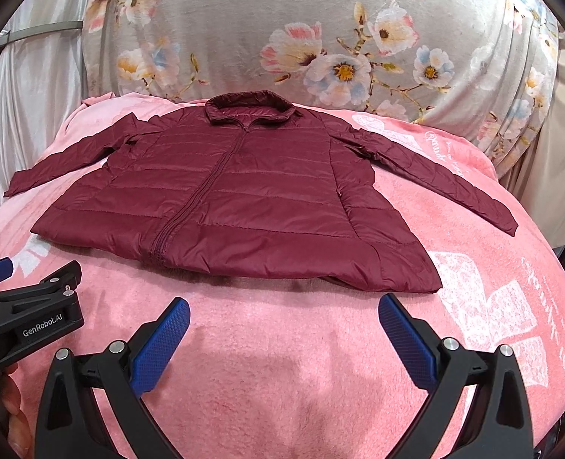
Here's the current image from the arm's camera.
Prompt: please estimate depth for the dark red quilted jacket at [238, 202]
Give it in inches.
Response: 9.5 inches

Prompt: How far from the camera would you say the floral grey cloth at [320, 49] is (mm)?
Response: 508 millimeters

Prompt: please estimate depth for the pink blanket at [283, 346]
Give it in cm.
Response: 15.4 centimeters

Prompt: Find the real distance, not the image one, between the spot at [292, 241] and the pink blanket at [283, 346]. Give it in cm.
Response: 8.6 centimeters

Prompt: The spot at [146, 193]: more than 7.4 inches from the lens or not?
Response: yes

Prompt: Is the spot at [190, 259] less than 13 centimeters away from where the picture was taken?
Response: no

